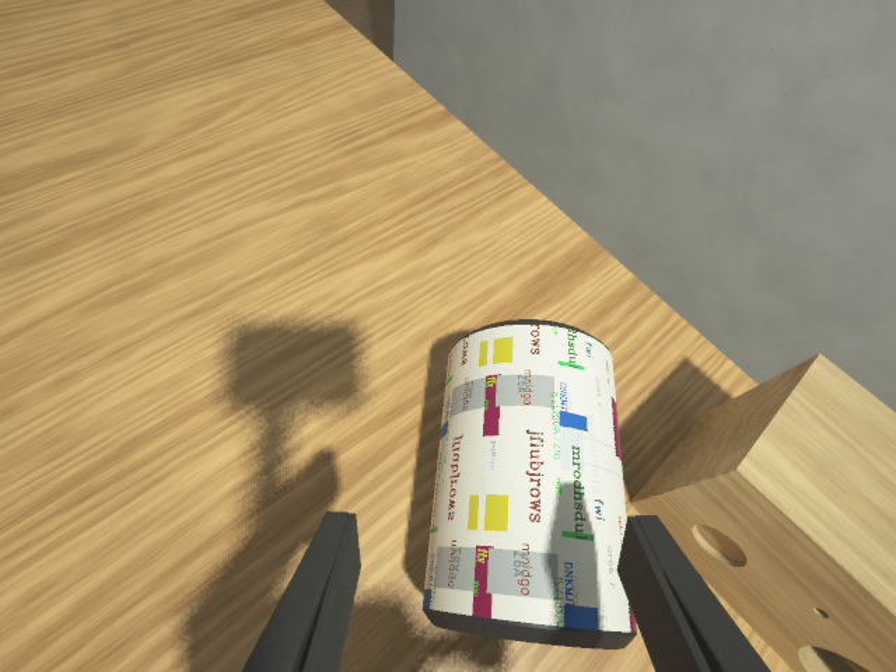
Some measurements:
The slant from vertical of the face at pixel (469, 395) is 37 deg.
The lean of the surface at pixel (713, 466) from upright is 0 deg.
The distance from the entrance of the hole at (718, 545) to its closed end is 3 mm.
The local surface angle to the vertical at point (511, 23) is 0 deg.
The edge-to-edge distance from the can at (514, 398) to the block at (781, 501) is 26 mm.
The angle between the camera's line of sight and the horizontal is 61 deg.
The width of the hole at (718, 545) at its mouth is 22 mm.
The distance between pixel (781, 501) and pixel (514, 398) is 95 mm.
